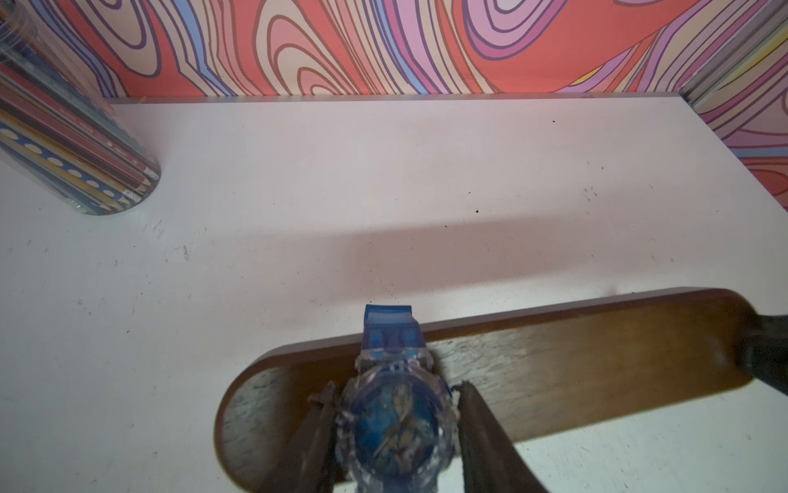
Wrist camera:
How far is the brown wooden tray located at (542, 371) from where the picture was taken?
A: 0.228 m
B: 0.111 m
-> B
